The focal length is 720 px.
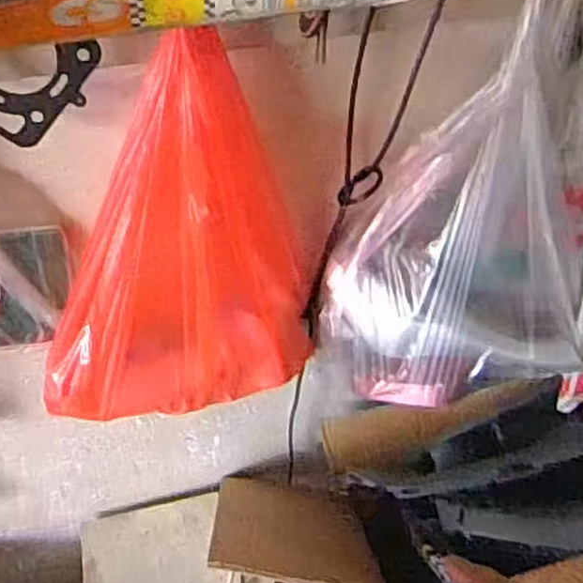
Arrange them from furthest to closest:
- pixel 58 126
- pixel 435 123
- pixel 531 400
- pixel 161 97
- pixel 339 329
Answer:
pixel 531 400
pixel 339 329
pixel 435 123
pixel 58 126
pixel 161 97

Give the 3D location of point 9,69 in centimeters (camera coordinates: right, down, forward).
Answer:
(-24.4, -19.3, 60.1)

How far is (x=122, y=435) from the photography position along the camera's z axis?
99.9 centimetres

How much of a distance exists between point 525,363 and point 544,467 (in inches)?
5.73

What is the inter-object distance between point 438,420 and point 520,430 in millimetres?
108

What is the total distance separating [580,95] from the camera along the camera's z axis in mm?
720

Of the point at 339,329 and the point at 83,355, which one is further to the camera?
the point at 339,329

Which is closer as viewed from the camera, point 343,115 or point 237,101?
point 237,101

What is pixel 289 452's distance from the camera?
43.20 inches

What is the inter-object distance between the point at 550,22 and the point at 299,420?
640mm

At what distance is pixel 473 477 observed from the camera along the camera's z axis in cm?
88.0

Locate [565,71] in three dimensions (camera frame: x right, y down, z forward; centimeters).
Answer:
(25.1, -20.3, 70.7)

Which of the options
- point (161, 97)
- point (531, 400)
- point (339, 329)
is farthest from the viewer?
point (531, 400)

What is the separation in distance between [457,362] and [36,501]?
2.135 feet

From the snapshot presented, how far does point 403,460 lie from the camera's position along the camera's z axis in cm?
103.7

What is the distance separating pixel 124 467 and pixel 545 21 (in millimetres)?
782

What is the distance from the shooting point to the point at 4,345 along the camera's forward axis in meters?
0.779

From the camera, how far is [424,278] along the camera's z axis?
2.534 feet

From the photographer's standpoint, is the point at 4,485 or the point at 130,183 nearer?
the point at 130,183

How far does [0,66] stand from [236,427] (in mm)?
618

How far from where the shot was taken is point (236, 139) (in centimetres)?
64.9

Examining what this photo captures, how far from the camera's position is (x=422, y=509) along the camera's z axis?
893 millimetres

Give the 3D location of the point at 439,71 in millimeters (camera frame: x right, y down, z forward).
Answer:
(143, -215, 731)
